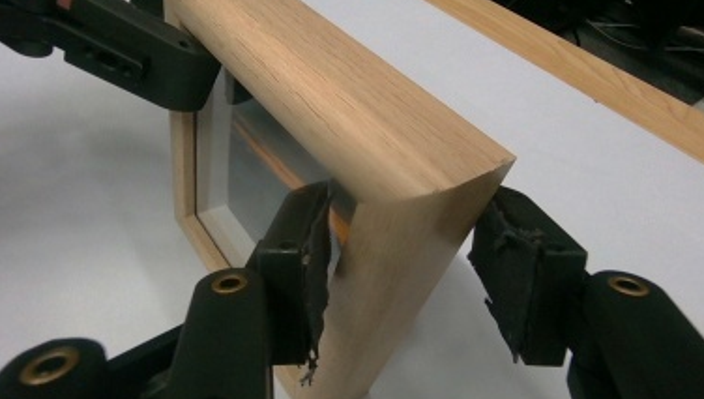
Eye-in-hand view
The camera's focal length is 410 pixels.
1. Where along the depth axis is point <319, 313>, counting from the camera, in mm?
81 millimeters.
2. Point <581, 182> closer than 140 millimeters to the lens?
Nope.
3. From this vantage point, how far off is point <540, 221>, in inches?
3.2 inches.
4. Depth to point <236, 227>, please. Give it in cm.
17.7 centimeters.
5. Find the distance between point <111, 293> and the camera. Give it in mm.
185 millimeters.
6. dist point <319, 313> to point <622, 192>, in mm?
230 millimeters.
